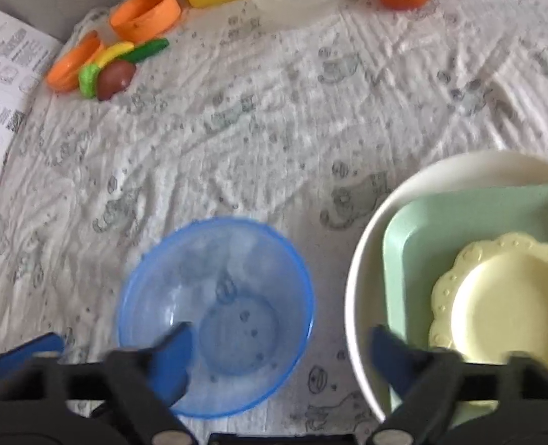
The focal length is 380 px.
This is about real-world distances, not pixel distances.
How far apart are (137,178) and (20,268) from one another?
0.490ft

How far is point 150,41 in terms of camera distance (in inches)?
14.94

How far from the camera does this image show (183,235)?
0.202 meters

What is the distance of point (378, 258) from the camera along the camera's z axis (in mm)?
196

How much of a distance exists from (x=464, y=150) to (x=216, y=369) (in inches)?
8.31

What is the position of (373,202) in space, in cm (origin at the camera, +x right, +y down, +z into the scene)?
(6.2, -1.3, 22.8)

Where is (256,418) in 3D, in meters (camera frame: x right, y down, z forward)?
(-0.010, 0.106, 0.185)

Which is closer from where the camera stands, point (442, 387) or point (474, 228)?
point (442, 387)

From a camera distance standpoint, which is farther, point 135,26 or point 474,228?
point 135,26

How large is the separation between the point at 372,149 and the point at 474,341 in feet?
0.468

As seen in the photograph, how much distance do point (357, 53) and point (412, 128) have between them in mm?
98

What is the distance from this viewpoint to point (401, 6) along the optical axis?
0.304 metres

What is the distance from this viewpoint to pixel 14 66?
50.0cm

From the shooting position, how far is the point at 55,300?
26.5cm

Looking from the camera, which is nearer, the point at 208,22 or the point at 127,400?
the point at 127,400

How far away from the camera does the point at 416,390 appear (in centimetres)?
7.0

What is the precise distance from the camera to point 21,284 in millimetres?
287

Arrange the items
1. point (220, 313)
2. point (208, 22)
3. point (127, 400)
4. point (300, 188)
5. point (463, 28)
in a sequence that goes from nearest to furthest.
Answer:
point (127, 400) < point (220, 313) < point (300, 188) < point (463, 28) < point (208, 22)

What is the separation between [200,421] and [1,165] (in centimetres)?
46.9

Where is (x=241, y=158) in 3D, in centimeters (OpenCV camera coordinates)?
(-2.4, -4.7, 27.4)

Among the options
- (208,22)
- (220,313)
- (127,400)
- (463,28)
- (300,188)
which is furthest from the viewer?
(208,22)

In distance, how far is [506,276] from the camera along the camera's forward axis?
0.174 meters

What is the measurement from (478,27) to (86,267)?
40.3 centimetres
